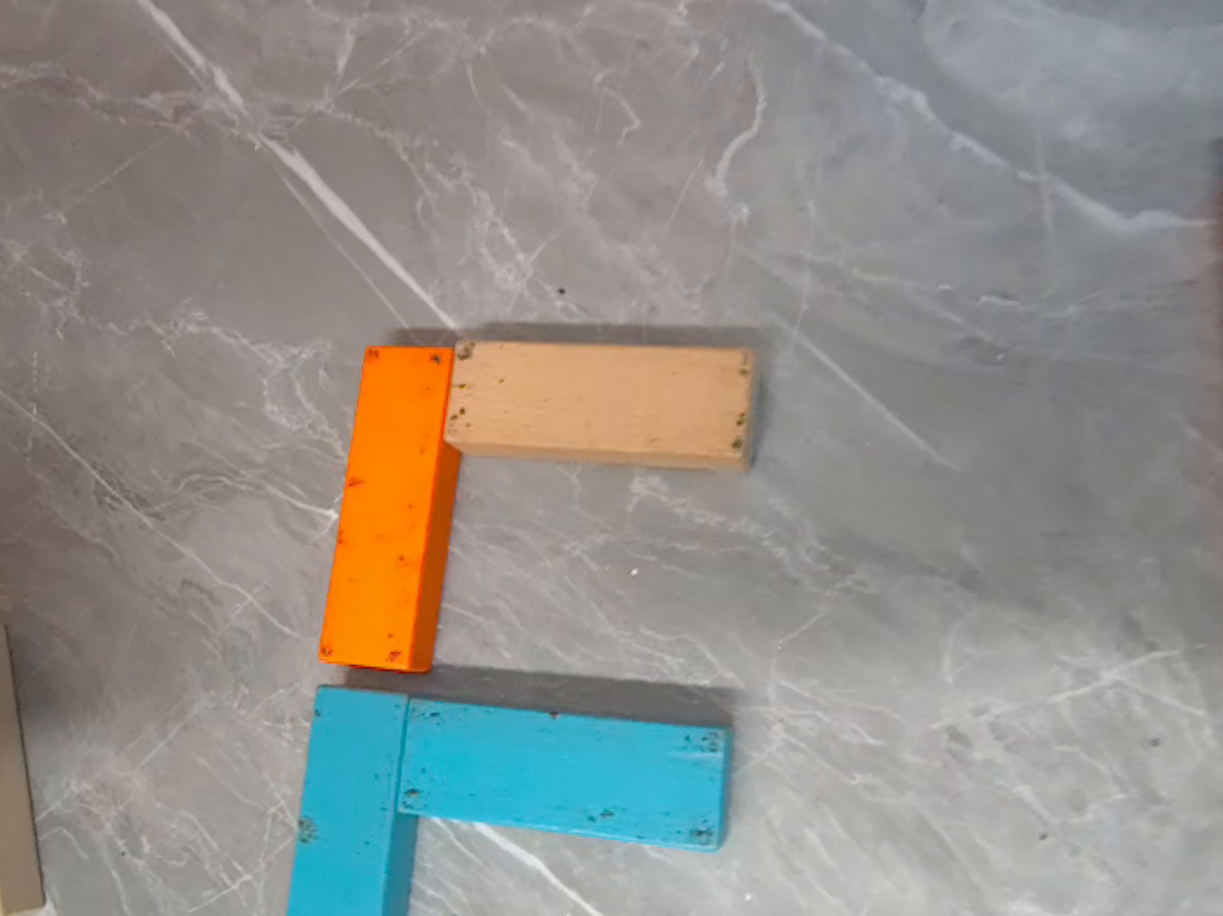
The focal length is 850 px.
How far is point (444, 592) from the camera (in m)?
0.256
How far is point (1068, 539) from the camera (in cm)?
22.2
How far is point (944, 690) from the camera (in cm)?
22.3
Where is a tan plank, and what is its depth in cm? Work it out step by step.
Position in the image: (636, 406)
Edge pixels: (451, 395), (752, 410)
Apparent size = sqrt((752 - 451)^2 + (410 - 395)^2) = 301 px
Physical size ≈ 8.8 cm
Distance from the camera = focal length * physical size / apparent size = 850 * 8.8 / 301 = 24.9 cm
